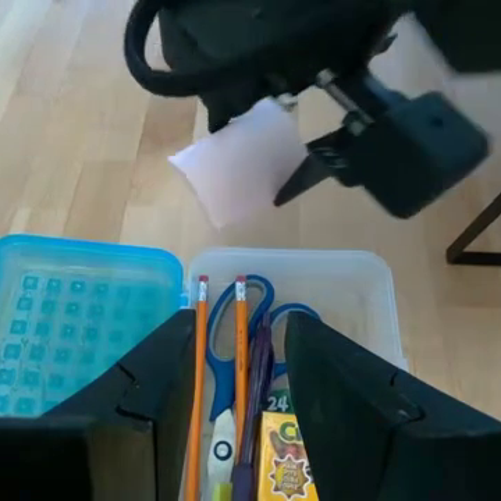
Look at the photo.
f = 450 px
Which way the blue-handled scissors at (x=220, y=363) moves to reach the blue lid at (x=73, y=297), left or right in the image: left.
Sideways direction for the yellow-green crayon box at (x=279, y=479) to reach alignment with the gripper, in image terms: left.
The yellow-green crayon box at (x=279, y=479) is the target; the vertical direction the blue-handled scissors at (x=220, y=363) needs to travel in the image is down.
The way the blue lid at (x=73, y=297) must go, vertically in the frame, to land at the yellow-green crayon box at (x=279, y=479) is down.
